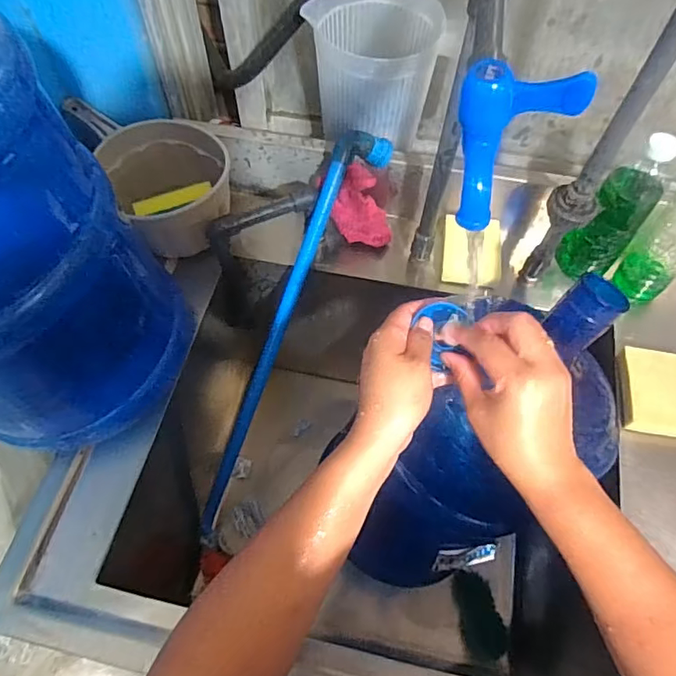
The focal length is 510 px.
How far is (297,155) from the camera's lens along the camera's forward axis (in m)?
0.679

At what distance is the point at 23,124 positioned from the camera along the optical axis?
33.8 centimetres

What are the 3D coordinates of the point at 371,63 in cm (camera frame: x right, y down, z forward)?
(3.6, -29.4, 54.5)

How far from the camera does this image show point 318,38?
566 millimetres

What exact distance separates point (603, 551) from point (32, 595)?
0.519 metres

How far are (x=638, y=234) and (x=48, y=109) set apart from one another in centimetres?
63.0

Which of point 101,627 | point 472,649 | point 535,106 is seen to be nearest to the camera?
point 535,106

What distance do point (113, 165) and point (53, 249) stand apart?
1.113 ft

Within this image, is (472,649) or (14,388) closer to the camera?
(14,388)

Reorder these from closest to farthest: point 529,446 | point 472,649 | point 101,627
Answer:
point 529,446, point 101,627, point 472,649

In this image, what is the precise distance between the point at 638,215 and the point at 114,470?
2.140 feet

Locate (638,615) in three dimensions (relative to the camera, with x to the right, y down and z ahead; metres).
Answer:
(0.189, 0.174, 0.319)

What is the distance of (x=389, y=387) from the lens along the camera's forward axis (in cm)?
36.8

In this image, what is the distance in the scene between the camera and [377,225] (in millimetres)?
681

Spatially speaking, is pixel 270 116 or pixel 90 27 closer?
pixel 90 27

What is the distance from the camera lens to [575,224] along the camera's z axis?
0.560 meters

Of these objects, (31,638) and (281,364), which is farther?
(281,364)

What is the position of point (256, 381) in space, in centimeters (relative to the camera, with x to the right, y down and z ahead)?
(-11.6, 6.2, 72.2)

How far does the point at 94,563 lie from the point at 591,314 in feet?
1.814

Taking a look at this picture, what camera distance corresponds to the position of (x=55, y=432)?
1.700 ft

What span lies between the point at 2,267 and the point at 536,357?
1.240 ft

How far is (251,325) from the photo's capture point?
0.837 m

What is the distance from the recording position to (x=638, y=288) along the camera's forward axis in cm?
64.6
